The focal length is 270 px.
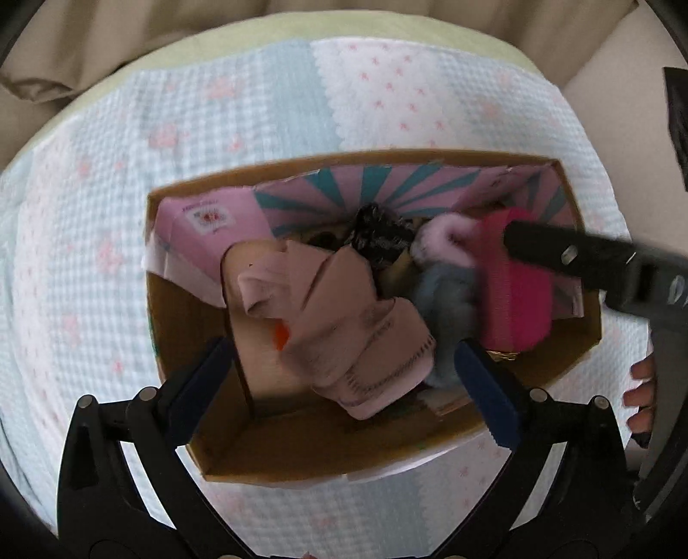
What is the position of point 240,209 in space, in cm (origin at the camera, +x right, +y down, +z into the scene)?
(-6.7, -3.5, 15.8)

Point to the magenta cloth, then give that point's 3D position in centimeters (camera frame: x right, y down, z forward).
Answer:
[516, 284], at (11.5, 1.4, 15.1)

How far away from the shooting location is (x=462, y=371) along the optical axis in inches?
3.91

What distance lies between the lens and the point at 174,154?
0.221m

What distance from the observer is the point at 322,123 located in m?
0.250

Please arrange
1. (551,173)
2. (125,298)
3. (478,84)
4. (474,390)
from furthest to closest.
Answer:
(478,84), (125,298), (551,173), (474,390)

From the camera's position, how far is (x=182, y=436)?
6.1 centimetres

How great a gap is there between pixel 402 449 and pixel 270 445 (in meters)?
0.084

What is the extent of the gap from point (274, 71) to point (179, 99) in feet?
0.415

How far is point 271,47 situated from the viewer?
265 mm

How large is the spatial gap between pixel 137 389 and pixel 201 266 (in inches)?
6.44

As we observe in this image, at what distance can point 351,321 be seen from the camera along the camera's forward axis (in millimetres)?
143

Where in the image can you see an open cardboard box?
(585, 344)

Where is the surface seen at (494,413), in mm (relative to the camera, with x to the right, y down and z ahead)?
(52, 52, 70)

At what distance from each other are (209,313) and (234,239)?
6.3 centimetres

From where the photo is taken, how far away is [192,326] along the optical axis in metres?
0.145

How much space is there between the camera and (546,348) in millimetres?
166

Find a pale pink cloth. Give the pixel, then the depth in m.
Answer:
(344, 340), 0.140 m

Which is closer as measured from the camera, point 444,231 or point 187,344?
point 187,344

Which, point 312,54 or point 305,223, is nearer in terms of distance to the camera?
point 305,223
